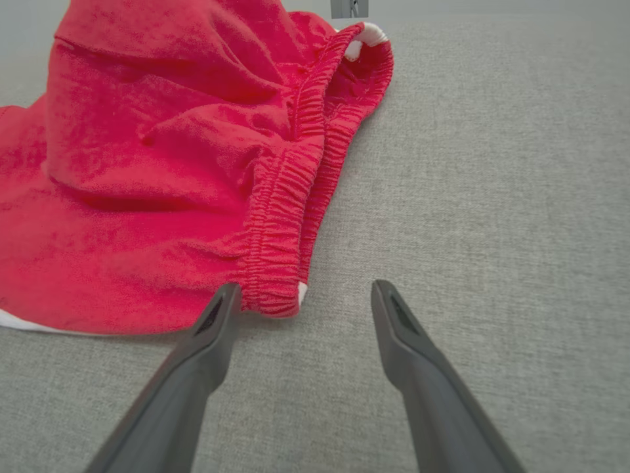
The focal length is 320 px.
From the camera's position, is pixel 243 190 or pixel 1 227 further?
pixel 1 227

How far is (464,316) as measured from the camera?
12.8 cm

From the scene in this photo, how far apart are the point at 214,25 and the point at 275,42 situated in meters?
0.055

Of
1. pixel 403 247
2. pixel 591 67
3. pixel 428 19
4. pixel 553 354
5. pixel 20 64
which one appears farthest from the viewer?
pixel 20 64

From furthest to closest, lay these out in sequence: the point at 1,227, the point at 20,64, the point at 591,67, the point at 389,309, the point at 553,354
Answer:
the point at 20,64 > the point at 591,67 > the point at 1,227 > the point at 553,354 > the point at 389,309

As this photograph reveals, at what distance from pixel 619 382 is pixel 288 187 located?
0.139m

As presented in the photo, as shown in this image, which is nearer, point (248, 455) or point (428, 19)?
point (248, 455)

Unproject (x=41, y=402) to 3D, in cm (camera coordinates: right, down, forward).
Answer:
(-11.8, 7.1, 12.6)

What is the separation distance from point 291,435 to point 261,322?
0.045 metres

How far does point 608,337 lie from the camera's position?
0.389 ft

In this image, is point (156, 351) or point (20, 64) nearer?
point (156, 351)

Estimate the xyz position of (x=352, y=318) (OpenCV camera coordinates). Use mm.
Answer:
(15, 34, 132)

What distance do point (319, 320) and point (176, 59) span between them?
13.3cm

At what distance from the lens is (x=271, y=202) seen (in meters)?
0.128

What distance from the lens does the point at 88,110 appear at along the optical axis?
0.505 feet

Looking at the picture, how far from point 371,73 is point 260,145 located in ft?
0.381

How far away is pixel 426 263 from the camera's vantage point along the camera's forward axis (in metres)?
0.142

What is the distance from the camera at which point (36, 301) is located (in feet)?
0.488

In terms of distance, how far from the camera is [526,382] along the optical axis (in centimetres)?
11.2

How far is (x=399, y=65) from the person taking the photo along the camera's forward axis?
248 millimetres

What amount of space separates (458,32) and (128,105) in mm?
269

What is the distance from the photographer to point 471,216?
6.11 inches

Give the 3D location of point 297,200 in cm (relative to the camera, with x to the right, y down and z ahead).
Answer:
(-0.7, -1.4, 13.1)
